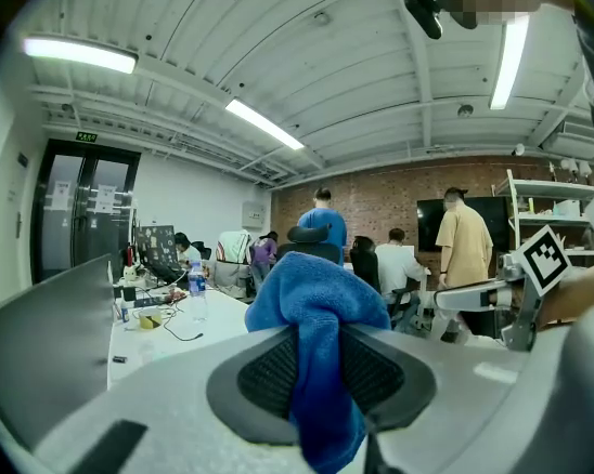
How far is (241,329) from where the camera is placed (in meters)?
0.519

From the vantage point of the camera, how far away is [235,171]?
10.572ft

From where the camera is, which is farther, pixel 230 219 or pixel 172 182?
pixel 230 219

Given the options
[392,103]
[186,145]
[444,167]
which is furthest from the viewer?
[186,145]

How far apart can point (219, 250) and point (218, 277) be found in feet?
1.119

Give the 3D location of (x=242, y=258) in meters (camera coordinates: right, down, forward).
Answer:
(-0.644, 0.244, 1.883)

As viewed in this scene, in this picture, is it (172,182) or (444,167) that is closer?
(444,167)

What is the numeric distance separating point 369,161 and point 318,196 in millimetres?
1717

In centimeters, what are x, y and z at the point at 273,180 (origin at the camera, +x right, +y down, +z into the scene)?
(-58.1, -140.2, 394.9)

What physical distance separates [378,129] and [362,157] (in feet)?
2.330

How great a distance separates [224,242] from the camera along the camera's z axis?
6.326 feet

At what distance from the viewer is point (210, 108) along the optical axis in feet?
5.898

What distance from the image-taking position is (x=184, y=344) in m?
0.382

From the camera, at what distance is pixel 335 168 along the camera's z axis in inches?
120.39

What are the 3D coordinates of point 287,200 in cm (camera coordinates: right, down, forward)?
(-22.0, -85.8, 383.8)

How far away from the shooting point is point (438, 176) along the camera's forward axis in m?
2.020

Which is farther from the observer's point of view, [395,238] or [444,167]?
[444,167]

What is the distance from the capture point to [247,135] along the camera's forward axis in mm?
2472

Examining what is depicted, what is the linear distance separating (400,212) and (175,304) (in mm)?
2950

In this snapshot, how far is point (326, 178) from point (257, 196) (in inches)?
69.61

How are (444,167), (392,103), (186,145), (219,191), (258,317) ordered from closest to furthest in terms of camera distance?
(258,317) < (392,103) < (444,167) < (186,145) < (219,191)

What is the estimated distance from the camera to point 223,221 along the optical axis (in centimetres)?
340.4

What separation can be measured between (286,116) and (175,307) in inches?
99.26
